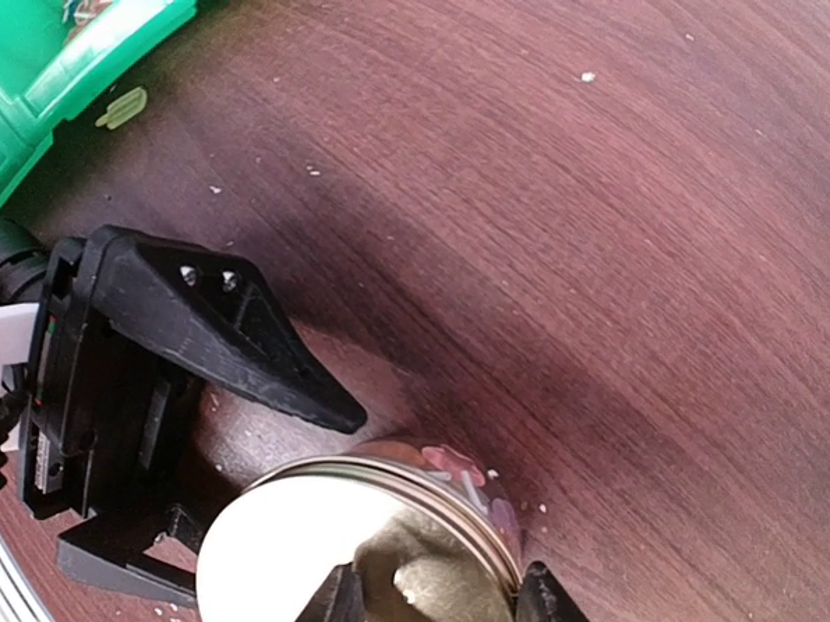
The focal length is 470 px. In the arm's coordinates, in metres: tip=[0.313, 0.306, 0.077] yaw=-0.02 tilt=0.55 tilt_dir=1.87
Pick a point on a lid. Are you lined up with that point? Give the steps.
Lid: pixel (438, 614)
Spot straight below the gripper: (438, 585)
Offset right in the picture ~ 0.000 m
Offset up in the picture ~ -0.007 m
Picture right, in the arm's axes = (cos(yaw), sin(yaw)) = (cos(-0.02), sin(-0.02)) = (1.000, -0.020)
Picture up, in the arm's axes = (-sin(yaw), cos(yaw)) = (0.020, 1.000)
Move = offset right * picture right + offset up * picture up = 0.000 * (1.000, -0.020) + (-0.007) * (0.020, 1.000) = (0.000, -0.007) m
Target = tip + move = (0.313, 0.306) + (0.000, -0.007) = (0.313, 0.299) m
Distance to move = sqrt(0.000**2 + (-0.007)**2) = 0.007 m
Lined up (within 0.02 m)? 0.007 < 0.02, so yes
